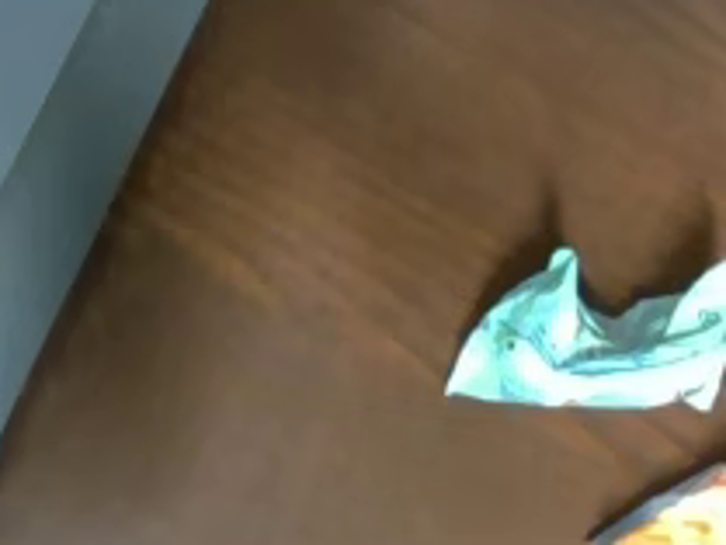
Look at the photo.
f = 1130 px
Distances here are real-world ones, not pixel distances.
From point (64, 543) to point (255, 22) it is 23 cm.
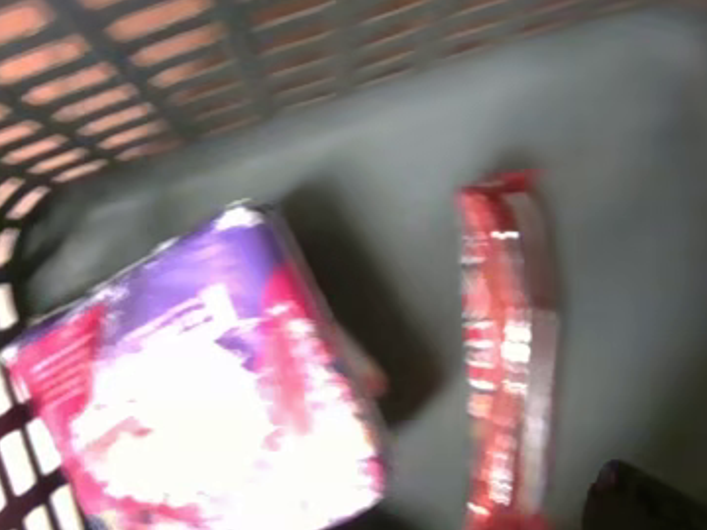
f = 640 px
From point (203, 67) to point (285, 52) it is 3 cm.
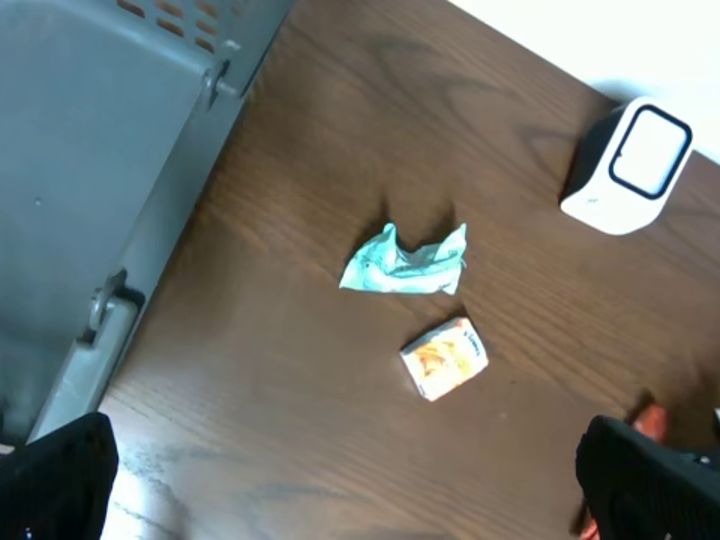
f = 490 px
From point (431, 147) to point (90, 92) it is 33 cm.
